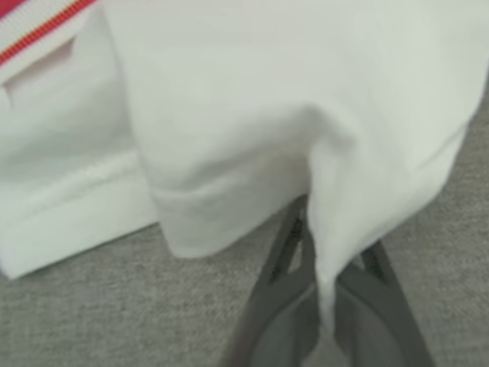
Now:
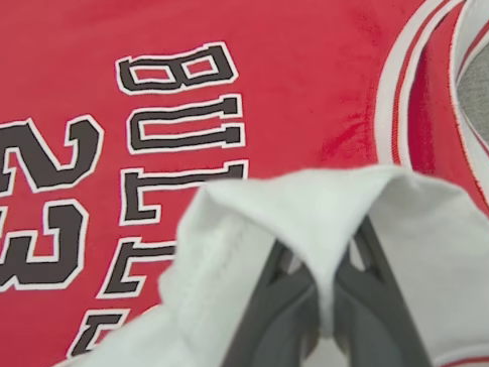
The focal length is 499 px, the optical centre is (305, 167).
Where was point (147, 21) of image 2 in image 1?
out of view
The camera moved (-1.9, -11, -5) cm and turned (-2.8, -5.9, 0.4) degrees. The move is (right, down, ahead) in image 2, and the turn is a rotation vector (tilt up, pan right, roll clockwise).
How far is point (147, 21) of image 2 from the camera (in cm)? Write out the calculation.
Same point in image 1: out of view, so can't triangulate
Estimated depth ~ 27.0 cm
